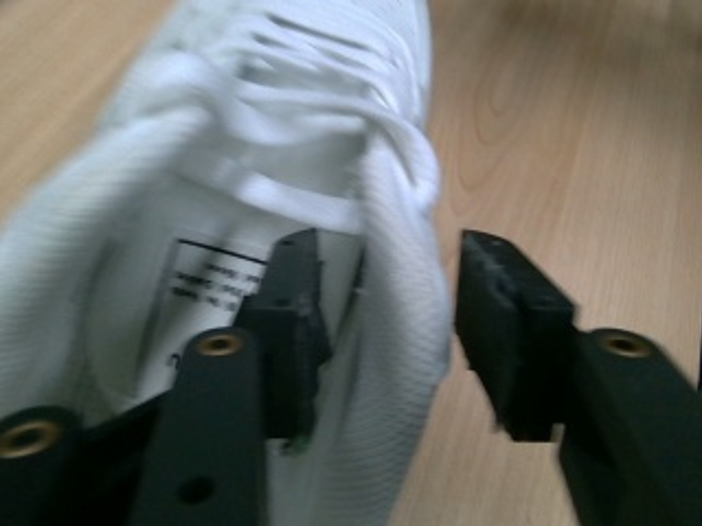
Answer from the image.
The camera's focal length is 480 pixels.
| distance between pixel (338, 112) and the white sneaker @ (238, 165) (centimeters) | 2.5 |
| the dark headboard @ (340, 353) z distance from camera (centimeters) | not found |
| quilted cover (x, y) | not in the image |
